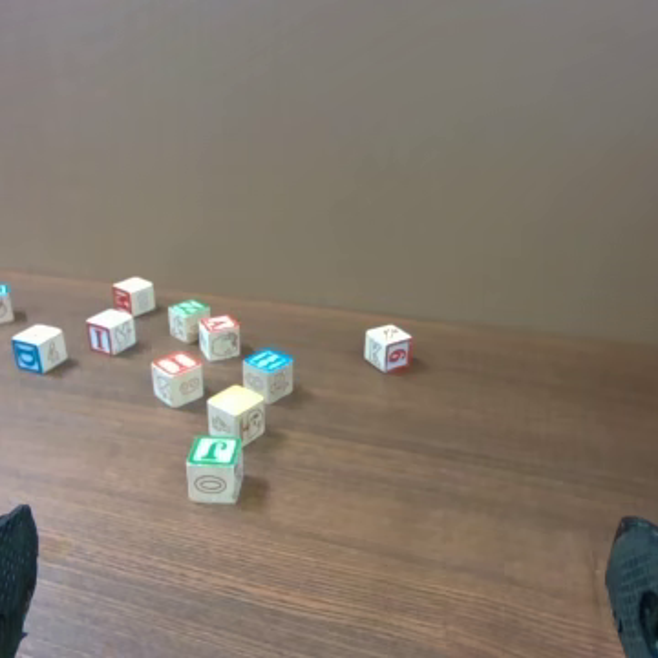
Seen from the camera, is the motion right or left when the hand shifts sideways from where the red-faced cube at (388, 340) is to where the green-topped cube at (216, 450) is?
[1] right
[2] left

2

Which side of the red-faced cube at (388, 340), left or right from the camera's view, can a gripper come in from sideways with no risk of bumping the green-topped cube at (216, 450)?
[1] right
[2] left

1

